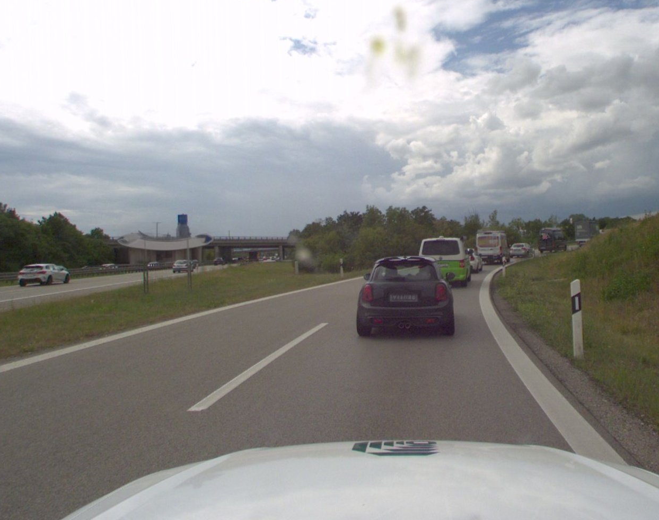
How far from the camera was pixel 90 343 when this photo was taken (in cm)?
936

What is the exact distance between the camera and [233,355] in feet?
26.1

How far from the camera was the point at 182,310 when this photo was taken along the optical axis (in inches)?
578

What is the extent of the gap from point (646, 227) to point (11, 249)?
260ft

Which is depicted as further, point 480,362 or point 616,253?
point 616,253

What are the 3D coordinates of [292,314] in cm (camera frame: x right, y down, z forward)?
(-83, 130, 1283)

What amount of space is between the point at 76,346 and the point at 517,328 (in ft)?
25.7

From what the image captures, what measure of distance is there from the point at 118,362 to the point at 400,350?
404cm

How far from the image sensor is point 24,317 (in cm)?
1459

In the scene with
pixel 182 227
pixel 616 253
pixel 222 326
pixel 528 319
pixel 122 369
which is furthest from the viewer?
pixel 182 227

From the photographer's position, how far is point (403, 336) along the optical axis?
354 inches

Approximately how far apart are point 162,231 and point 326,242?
4092 cm

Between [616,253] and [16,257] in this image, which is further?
[16,257]

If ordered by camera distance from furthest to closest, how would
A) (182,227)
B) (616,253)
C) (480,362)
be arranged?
(182,227)
(616,253)
(480,362)

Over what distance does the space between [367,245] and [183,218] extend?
1274 inches

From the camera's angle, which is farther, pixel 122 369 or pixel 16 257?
pixel 16 257

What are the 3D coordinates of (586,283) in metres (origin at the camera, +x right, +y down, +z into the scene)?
(9.62, 0.87, 18.16)

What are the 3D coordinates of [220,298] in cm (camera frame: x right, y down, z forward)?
(-360, 128, 1821)

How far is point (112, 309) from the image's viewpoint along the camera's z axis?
16.1 metres

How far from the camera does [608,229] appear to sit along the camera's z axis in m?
31.5

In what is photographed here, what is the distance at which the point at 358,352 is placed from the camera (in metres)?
7.86

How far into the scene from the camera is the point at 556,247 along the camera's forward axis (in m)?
56.5

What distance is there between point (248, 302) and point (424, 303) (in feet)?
28.2
